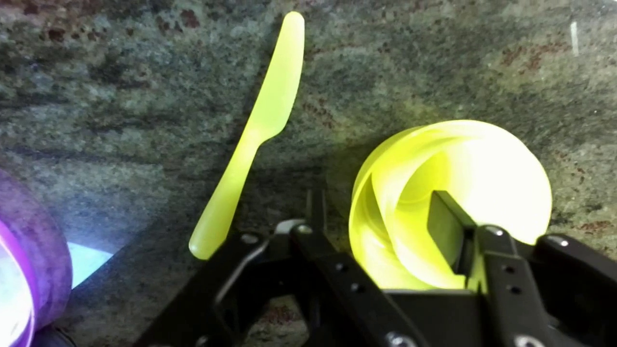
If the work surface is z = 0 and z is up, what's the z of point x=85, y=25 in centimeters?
0 centimeters
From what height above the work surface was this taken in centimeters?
23 centimeters
